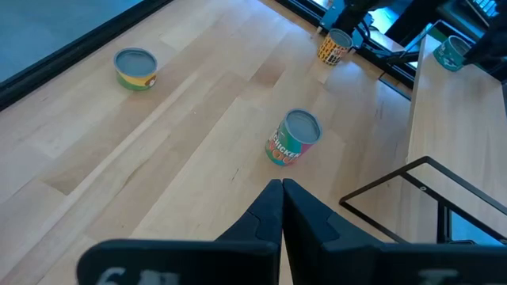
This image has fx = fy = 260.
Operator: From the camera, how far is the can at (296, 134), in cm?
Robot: roughly 39.2 centimetres
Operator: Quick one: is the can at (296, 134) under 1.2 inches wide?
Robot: no
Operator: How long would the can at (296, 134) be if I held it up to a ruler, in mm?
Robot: roughly 101 millimetres
